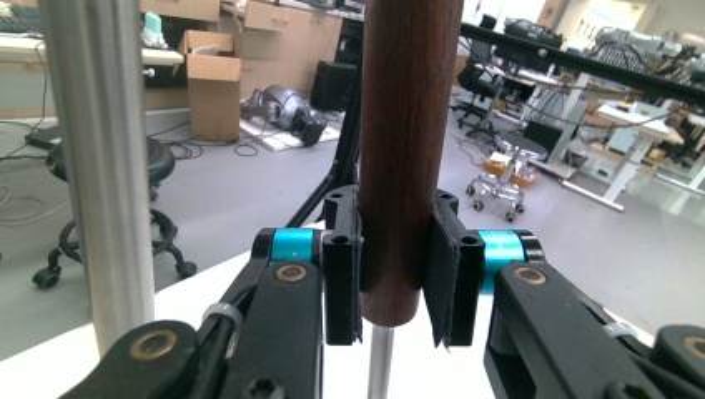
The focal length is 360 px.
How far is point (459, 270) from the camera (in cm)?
7.7
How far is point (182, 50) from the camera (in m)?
2.06
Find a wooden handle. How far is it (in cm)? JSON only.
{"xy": [413, 27], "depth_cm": 7.4}
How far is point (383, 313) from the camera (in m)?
0.10
